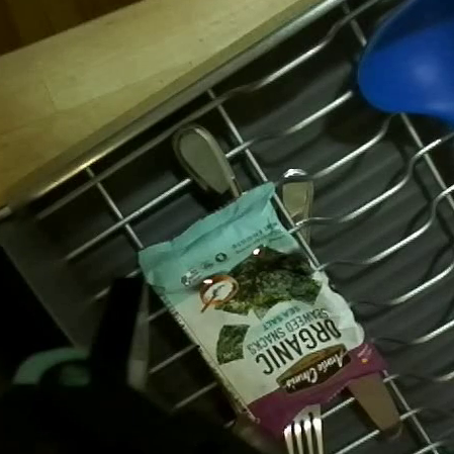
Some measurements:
The breadth of the snack packet at column 258, row 306 is about 8 centimeters.
The span of the snack packet at column 258, row 306 along its longest direction is 13 centimeters.
Looking through the camera, the snack packet at column 258, row 306 is about 42 centimeters away.
